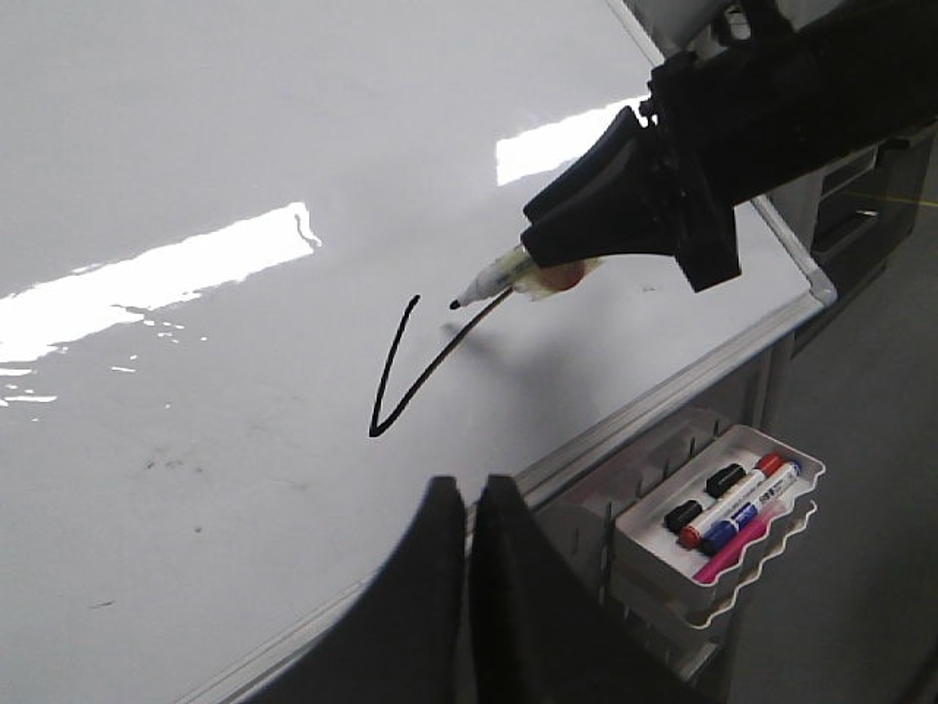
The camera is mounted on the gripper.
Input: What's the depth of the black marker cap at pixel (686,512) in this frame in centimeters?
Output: Somewhere near 58.8 cm.
